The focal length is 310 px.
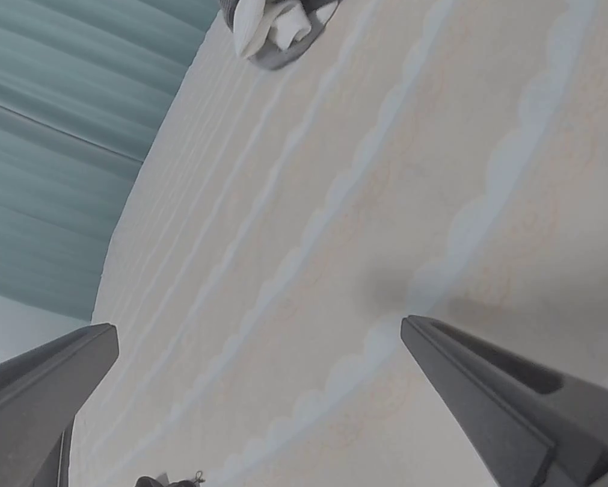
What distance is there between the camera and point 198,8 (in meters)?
1.107

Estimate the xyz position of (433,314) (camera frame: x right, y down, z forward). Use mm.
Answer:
(50, 29, 122)

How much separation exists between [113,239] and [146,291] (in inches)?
38.87

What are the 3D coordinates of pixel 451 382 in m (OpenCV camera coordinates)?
(0.039, 0.037, 0.079)

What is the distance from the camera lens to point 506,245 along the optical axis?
0.342 feet

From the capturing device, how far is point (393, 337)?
5.26 inches

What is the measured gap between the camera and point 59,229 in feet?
5.314

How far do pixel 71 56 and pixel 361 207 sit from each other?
64.40 inches

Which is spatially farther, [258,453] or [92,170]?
[92,170]

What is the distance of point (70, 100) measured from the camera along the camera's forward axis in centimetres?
116.9

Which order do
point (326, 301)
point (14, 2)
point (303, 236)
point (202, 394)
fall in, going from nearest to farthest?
point (326, 301) → point (303, 236) → point (202, 394) → point (14, 2)

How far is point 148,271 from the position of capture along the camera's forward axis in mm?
510

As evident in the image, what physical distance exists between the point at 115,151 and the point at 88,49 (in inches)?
22.11

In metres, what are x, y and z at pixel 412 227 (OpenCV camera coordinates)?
(0.048, -0.006, 0.138)

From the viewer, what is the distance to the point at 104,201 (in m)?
1.613

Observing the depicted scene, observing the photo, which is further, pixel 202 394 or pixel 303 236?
pixel 202 394

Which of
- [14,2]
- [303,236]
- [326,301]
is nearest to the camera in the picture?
[326,301]

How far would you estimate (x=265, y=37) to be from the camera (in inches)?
10.12

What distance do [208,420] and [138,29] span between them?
154.3 centimetres

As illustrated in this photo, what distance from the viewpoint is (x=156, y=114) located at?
1388mm

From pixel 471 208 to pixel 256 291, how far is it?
15.3 cm

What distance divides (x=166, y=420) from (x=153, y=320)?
0.162 meters

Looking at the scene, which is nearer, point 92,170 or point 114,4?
point 114,4
